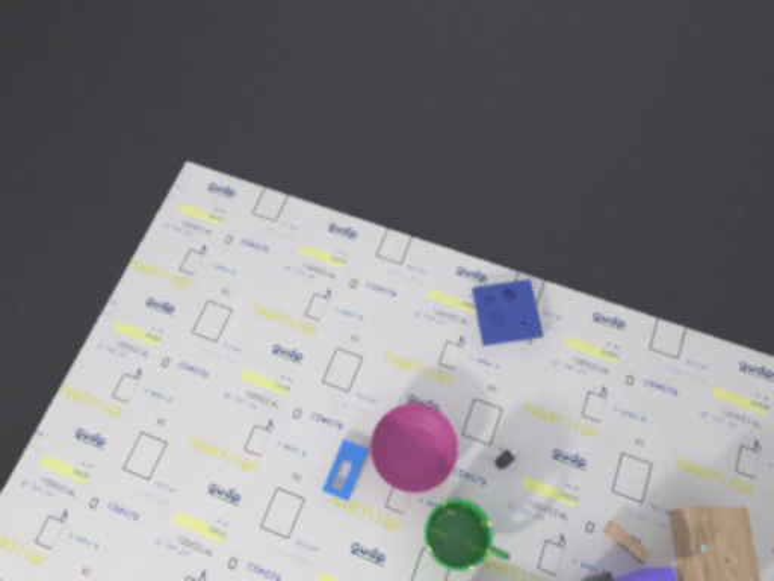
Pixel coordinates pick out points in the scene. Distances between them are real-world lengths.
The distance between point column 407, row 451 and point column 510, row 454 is 0.162 m.
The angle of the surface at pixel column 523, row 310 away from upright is 90 deg.
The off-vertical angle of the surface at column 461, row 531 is 90 deg.
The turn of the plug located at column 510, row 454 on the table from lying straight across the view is 39 deg.
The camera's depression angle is 69 deg.
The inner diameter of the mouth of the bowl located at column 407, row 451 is 0.132 m.
